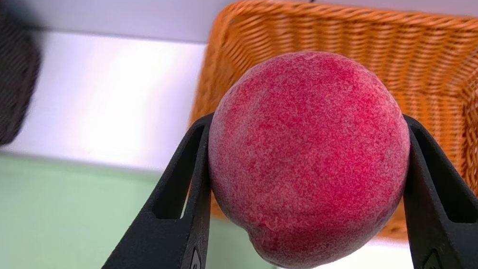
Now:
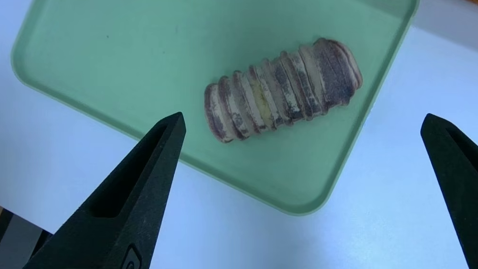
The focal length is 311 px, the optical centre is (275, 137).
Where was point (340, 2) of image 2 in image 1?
[211, 230]
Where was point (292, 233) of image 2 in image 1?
out of view
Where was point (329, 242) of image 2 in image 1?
out of view
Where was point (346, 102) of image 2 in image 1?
out of view
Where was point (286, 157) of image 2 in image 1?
out of view
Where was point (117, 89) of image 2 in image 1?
out of view
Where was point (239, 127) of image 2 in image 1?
out of view
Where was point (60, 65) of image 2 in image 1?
out of view
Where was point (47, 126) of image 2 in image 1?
out of view
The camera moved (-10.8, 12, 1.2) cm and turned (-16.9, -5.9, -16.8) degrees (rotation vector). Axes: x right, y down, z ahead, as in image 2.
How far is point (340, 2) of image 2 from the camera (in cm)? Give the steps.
Match in image 1: (211, 230)
Lens distortion: small
Without the rotation = (211, 230) rotated by (16.9, 5.9, 16.8) degrees = (235, 120)
Disparity in y = 120 - 2 = 118 px
Pixels from centre = 120 - 137 = -17 px
Depth = (focal length * move down - pixels from centre * move ahead) / disparity = (311 * 12 - (-17) * 1.2) / 118 = (3732 - (-20.4)) / 118 = 3752.4 / 118 = 31.8 cm
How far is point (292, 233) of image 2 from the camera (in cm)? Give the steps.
Match in image 1: out of view, so can't triangulate
Estimated depth: about 32.0 cm
